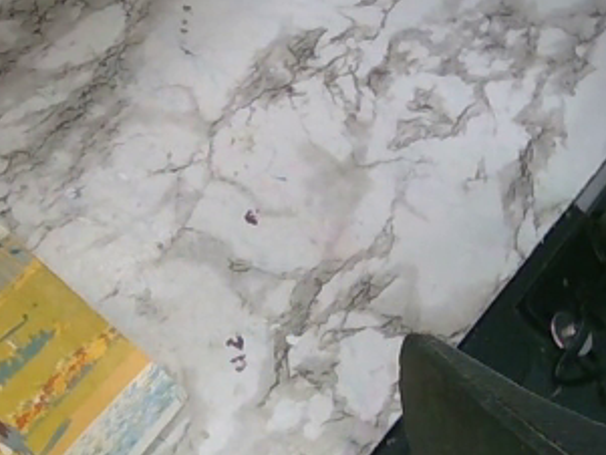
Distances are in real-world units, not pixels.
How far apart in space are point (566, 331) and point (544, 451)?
0.449m

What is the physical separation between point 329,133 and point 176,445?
0.755ft

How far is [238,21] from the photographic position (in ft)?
1.753

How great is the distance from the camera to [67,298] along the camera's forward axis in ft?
1.207

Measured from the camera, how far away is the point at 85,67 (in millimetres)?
467

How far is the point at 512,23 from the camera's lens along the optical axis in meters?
0.652

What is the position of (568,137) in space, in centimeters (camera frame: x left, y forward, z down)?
(-19.5, 61.6, -6.6)

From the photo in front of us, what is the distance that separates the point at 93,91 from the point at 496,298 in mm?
282

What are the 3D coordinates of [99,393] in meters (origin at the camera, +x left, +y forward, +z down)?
(0.095, 0.357, 0.077)

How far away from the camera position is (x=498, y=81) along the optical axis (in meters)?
0.613

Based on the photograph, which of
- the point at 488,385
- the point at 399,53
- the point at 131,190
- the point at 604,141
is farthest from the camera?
the point at 604,141

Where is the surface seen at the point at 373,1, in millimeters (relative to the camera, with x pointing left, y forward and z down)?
(-50, 598, -167)

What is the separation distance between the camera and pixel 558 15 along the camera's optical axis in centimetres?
68.2

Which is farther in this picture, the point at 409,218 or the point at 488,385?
the point at 409,218

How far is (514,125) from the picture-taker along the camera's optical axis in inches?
23.55

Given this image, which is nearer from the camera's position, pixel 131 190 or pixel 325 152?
pixel 131 190

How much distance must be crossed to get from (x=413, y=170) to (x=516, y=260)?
0.294 ft

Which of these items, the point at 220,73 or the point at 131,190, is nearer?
the point at 131,190

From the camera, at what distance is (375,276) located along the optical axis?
1.596 ft

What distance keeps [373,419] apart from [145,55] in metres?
0.259

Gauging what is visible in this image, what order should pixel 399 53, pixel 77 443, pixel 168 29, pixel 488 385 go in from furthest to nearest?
pixel 399 53, pixel 168 29, pixel 77 443, pixel 488 385

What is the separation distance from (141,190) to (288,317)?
0.362 feet

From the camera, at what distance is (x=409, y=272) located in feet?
1.634
